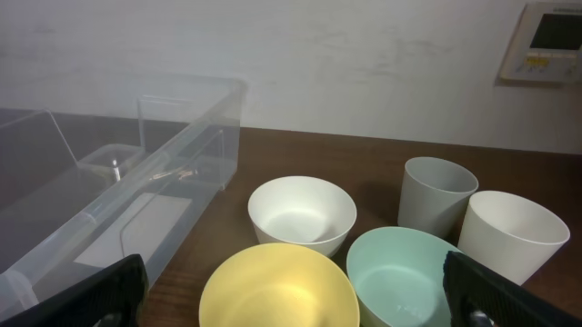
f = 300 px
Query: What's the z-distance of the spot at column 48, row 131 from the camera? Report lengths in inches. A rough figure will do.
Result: Roughly 16 in from the viewpoint.
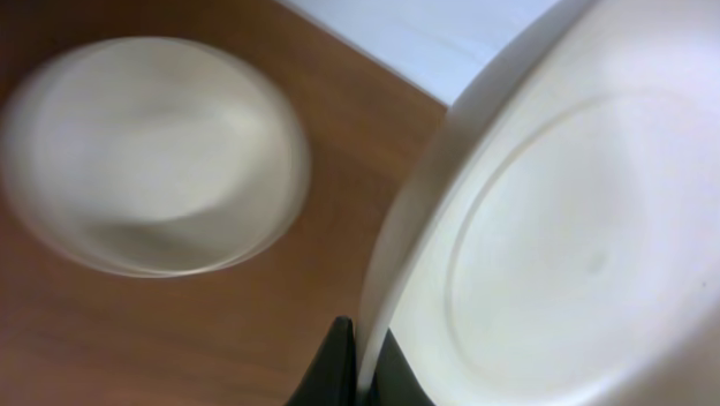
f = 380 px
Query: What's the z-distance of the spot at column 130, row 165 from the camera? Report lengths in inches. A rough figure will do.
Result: Roughly 13 in from the viewpoint.
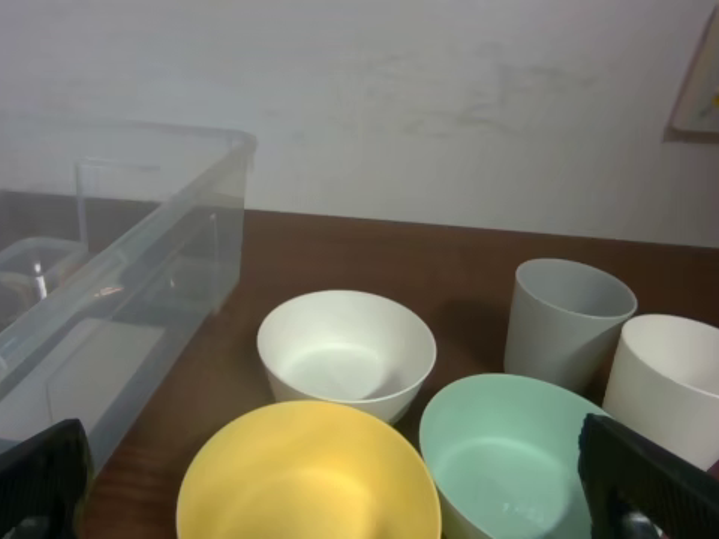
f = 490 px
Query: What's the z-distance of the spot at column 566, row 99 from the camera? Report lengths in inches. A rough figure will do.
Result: Roughly 22 in from the viewpoint.
